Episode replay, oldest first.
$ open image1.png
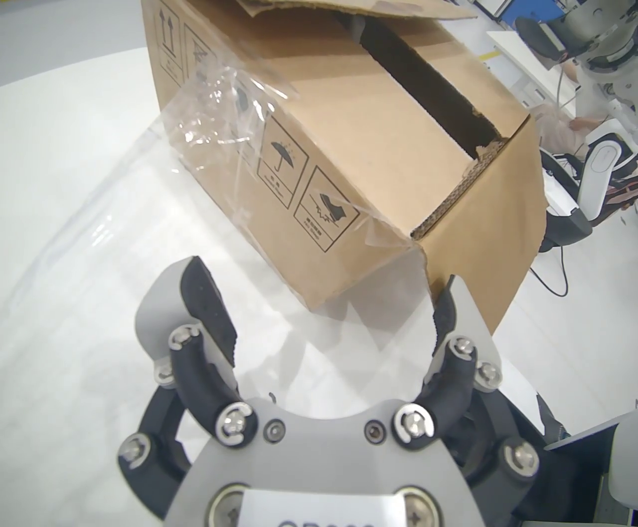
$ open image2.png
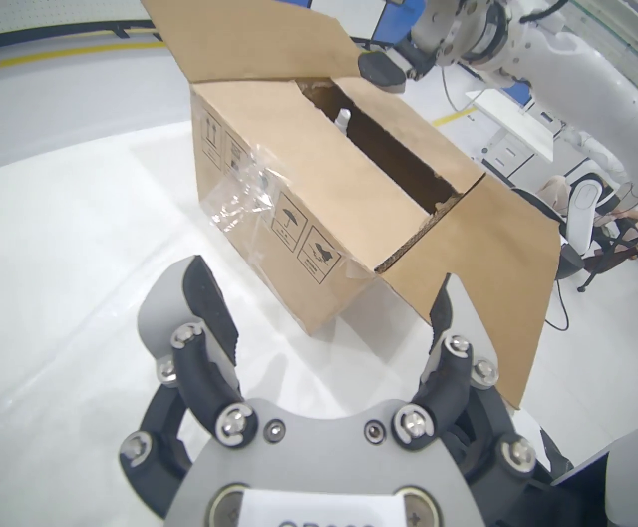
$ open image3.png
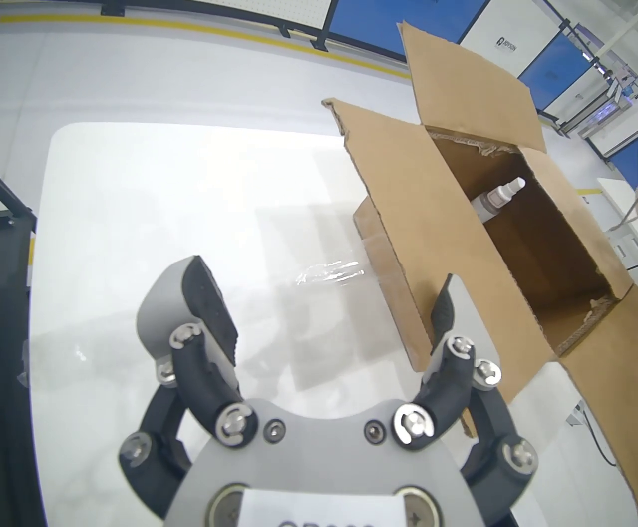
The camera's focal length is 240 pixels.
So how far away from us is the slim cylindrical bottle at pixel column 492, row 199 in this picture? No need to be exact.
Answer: The camera sees the slim cylindrical bottle at pixel column 492, row 199 at a depth of 33 centimeters.
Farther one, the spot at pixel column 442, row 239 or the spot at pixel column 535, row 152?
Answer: As for the spot at pixel column 442, row 239 and the spot at pixel column 535, row 152, the farther away is the spot at pixel column 535, row 152.
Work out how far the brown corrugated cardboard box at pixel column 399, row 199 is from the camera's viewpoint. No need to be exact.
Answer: Measured from the camera, the brown corrugated cardboard box at pixel column 399, row 199 is 17 centimeters away.
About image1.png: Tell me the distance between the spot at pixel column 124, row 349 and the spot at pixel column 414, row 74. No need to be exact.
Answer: Straight-line distance, the spot at pixel column 124, row 349 to the spot at pixel column 414, row 74: 36 centimeters.
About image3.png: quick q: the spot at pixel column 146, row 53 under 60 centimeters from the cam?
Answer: No.
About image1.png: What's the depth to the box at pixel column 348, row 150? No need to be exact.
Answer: From where the picture was taken, the box at pixel column 348, row 150 is about 12 centimeters away.
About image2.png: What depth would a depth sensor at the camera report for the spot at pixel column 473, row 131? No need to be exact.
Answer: The distance between the camera and the spot at pixel column 473, row 131 comes out to 314 centimeters.
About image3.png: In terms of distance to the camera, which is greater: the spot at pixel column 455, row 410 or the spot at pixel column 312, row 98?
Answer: Of the spot at pixel column 455, row 410 and the spot at pixel column 312, row 98, the one with the larger depth is the spot at pixel column 312, row 98.
